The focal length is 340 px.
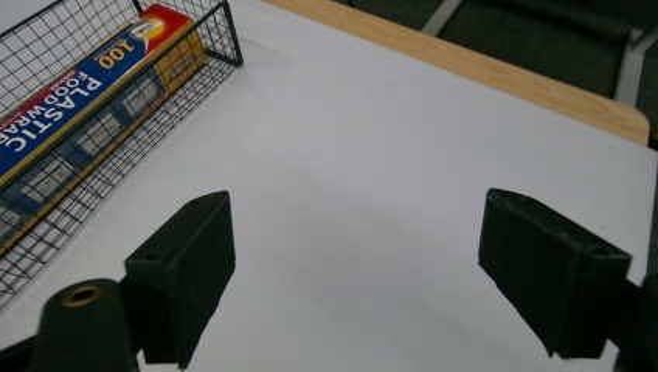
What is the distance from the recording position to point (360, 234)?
0.954 ft

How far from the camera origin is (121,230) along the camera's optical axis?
0.943 feet

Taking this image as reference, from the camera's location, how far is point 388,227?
294 millimetres

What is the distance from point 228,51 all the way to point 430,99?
0.801ft

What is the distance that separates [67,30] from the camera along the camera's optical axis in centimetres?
39.3

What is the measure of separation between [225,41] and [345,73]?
15.6cm

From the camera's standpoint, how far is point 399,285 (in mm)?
269

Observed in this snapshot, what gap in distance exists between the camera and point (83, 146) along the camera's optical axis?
0.286m

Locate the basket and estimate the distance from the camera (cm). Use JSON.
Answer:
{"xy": [93, 124], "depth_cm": 28.5}

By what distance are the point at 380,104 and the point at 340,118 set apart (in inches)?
1.93

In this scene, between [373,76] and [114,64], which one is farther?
[373,76]

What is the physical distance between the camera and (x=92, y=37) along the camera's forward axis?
0.409 m

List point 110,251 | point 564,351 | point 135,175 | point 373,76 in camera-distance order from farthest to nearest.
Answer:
point 373,76, point 135,175, point 110,251, point 564,351

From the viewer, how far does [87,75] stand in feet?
0.975

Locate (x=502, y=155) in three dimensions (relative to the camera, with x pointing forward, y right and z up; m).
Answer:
(0.336, 0.174, 0.030)

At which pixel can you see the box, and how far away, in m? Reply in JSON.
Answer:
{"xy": [70, 86], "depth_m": 0.290}

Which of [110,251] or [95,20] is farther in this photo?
[95,20]

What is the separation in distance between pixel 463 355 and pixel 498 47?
1069 mm

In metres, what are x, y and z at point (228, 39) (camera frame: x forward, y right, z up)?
(0.396, -0.117, 0.172)
